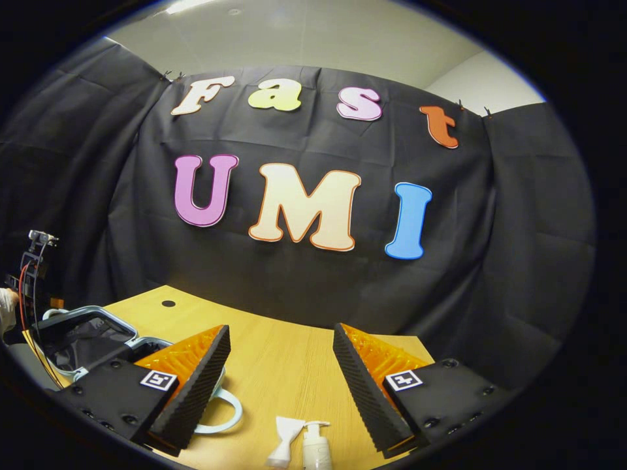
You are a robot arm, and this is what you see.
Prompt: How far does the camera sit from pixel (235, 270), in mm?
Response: About 768 millimeters

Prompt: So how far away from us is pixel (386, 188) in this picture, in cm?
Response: About 78.1 centimeters

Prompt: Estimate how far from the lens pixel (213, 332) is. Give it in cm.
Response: About 12.1 centimeters

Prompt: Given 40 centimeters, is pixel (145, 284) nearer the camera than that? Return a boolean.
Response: False

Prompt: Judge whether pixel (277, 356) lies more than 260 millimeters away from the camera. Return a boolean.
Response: True

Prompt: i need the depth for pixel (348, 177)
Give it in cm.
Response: About 78.1 centimeters

